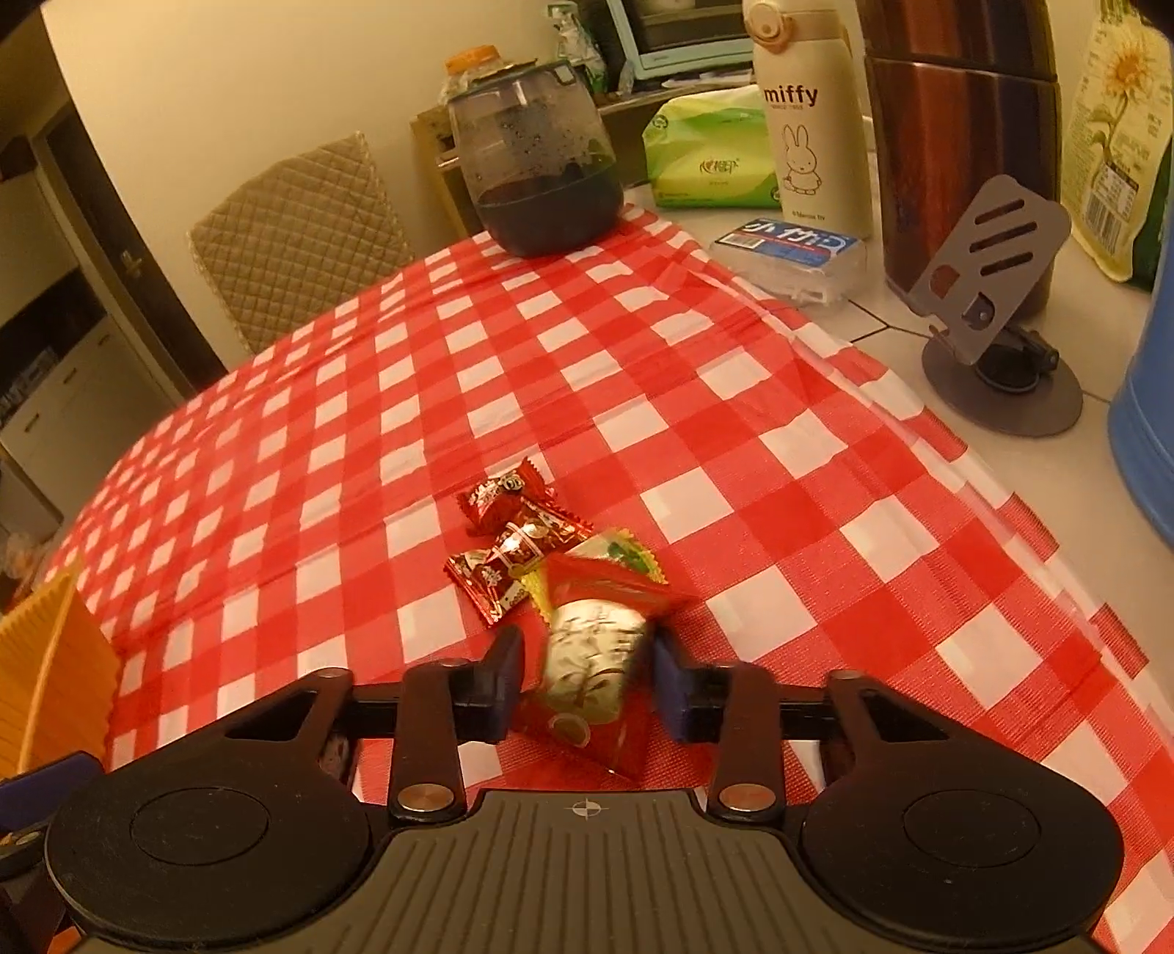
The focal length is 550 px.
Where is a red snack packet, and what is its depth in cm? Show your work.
Pixel: (495, 498)
Edge pixels: (468, 518), (543, 478)
Apparent size = sqrt((543 - 468)^2 + (518 - 478)^2) = 85 px
Actual size: about 3.6 cm
Distance = focal length * actual size / apparent size = 550 * 3.6 / 85 = 23.3 cm
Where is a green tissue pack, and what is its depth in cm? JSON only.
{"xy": [706, 147], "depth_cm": 38.6}
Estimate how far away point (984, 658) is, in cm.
13.3
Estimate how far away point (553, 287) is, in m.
0.379
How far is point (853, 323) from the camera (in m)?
0.261
